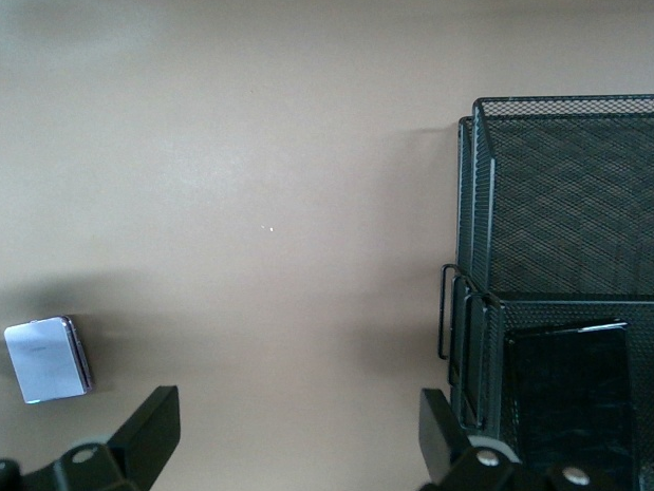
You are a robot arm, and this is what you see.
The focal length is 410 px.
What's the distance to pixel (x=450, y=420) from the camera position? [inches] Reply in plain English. From the lens, pixel (x=450, y=420) is about 4.8 inches away.
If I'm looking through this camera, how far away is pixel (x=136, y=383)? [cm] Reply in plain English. Measured from the camera, pixel (x=136, y=383) is 43.3 centimeters away.
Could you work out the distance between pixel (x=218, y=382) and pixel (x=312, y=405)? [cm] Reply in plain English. The direct distance between pixel (x=218, y=382) and pixel (x=312, y=405) works out to 10.0 centimeters.
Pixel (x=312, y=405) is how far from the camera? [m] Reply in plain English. The range from the camera to pixel (x=312, y=405) is 0.411 meters.
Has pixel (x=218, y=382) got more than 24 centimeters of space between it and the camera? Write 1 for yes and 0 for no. 1
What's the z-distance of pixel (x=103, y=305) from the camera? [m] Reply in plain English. Relative to the camera, pixel (x=103, y=305) sits at a depth of 0.431 meters.
